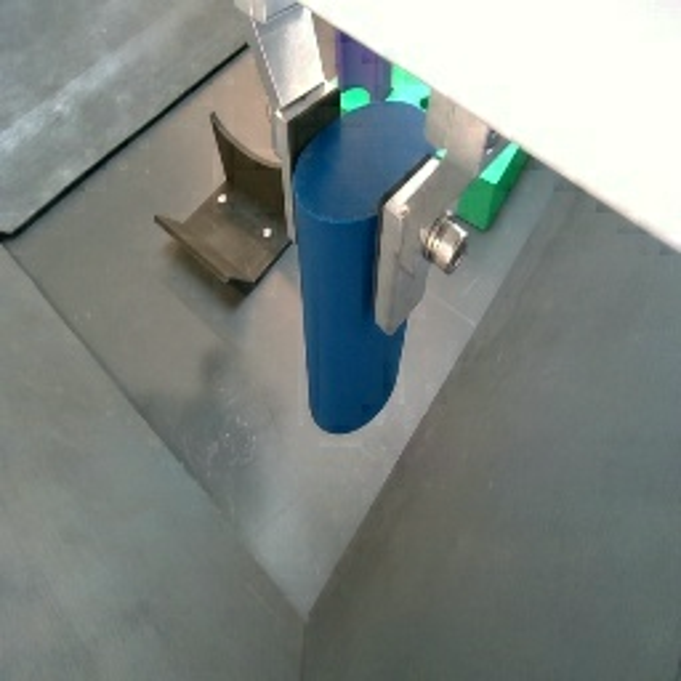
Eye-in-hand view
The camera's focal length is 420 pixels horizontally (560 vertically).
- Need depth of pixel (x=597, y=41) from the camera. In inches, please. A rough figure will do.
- About 2 inches from the camera.
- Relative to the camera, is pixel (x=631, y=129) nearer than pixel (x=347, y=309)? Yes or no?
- Yes
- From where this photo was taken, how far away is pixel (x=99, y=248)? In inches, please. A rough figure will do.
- About 19 inches from the camera.
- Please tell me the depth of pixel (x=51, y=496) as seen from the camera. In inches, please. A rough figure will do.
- Depth: 11 inches.
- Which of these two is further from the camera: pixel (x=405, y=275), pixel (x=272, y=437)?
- Pixel (x=272, y=437) is the farther one.
